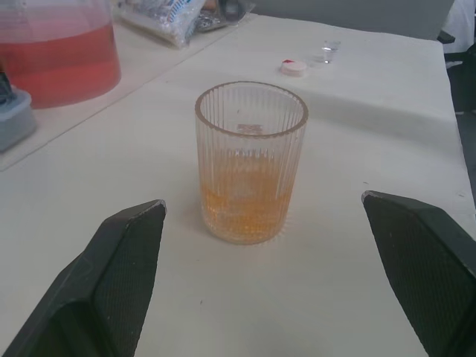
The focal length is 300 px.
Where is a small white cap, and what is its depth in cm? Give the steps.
Pixel: (294, 68)
Edge pixels: (281, 66), (305, 70)
Size in pixels = sqrt((305 - 281)^2 + (70 - 66)^2) = 24 px
Physical size ≈ 3.5 cm
Distance = focal length * physical size / size in pixels = 300 * 3.5 / 24 = 43.8 cm
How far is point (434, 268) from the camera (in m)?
0.07
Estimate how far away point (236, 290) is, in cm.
18.2
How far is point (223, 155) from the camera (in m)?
0.17
